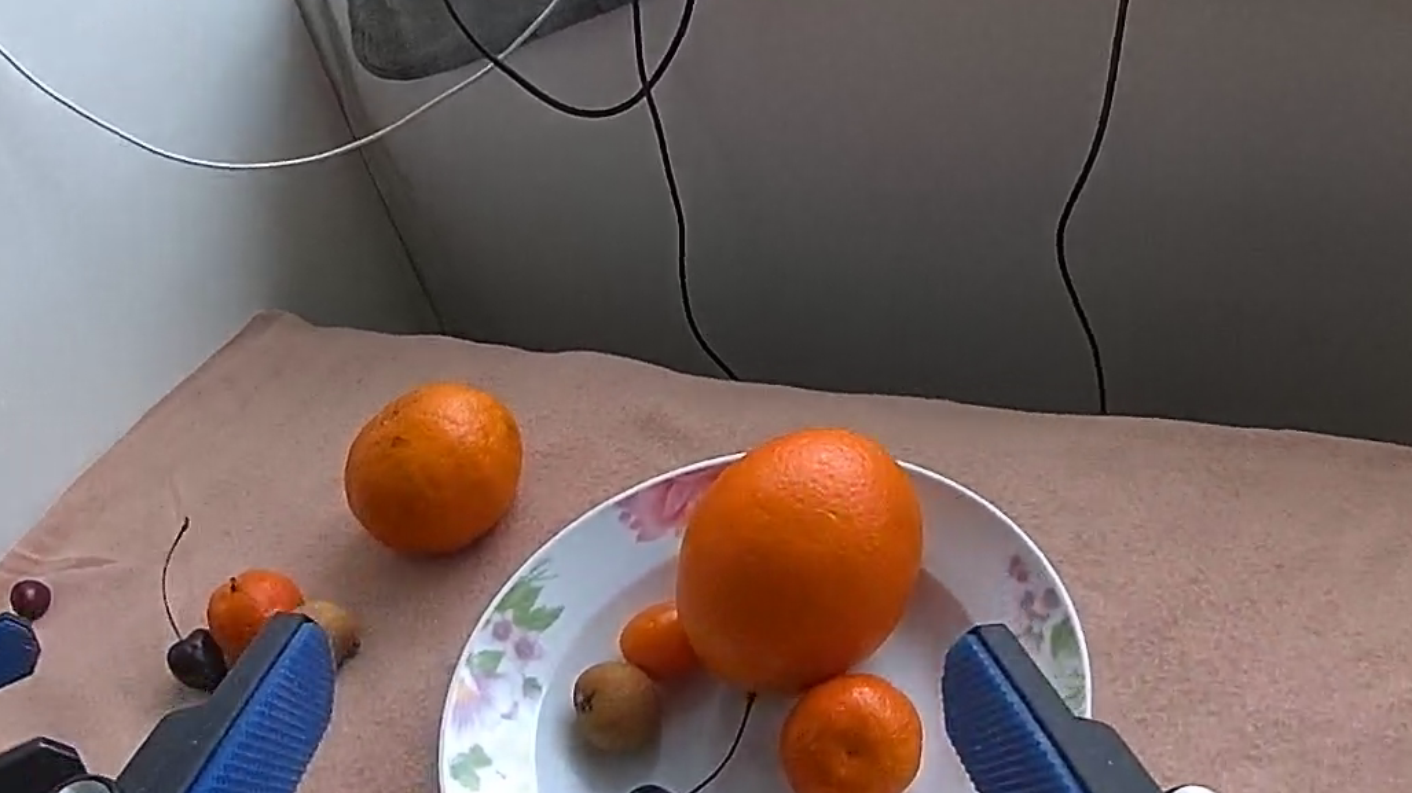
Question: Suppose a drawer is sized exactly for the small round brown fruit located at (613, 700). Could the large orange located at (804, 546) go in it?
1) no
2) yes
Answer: 1

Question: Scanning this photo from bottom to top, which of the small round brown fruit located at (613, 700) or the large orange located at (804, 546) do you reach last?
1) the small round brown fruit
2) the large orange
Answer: 2

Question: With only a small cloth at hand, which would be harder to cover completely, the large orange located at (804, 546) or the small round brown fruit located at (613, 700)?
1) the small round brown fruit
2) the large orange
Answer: 2

